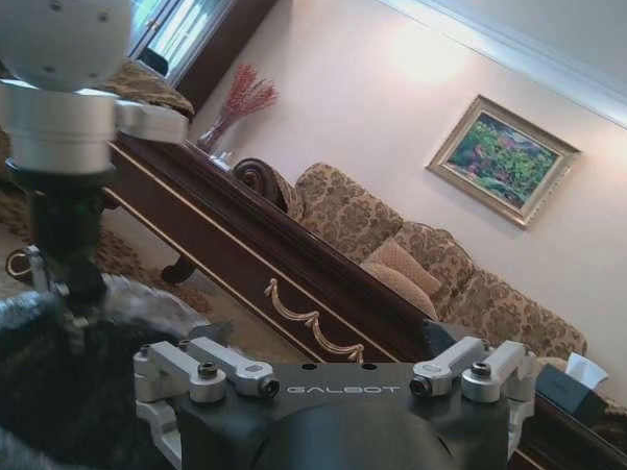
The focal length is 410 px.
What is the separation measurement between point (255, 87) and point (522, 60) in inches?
78.81

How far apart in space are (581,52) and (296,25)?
210.9 cm

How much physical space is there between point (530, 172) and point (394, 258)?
3.939ft

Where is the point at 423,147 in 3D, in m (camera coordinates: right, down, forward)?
(0.807, -0.647, 3.020)

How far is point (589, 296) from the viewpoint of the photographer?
2.681 m

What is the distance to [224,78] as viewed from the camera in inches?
133.97

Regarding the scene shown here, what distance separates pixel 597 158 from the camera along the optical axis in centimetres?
278.4

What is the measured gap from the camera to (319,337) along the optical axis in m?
0.839

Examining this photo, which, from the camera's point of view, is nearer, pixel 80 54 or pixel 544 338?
pixel 80 54

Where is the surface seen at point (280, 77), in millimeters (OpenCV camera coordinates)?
(-272, -1284, 3317)

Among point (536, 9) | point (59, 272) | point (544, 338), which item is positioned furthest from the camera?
point (536, 9)

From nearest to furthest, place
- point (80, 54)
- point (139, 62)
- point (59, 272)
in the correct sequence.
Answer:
point (80, 54) → point (59, 272) → point (139, 62)

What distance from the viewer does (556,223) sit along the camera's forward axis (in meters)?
2.780

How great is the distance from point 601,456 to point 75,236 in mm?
872

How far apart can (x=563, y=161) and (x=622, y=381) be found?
1476 mm

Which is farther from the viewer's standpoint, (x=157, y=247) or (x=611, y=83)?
(x=611, y=83)

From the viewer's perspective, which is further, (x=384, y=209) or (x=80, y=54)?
(x=384, y=209)

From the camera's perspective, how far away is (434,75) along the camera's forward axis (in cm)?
307.4

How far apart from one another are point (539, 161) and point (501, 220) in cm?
49.2

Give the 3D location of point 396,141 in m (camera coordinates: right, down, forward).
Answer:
(0.624, -0.703, 3.063)

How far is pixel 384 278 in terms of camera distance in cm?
202.0

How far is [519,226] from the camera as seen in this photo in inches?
111.18

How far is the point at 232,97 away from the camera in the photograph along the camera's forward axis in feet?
10.313
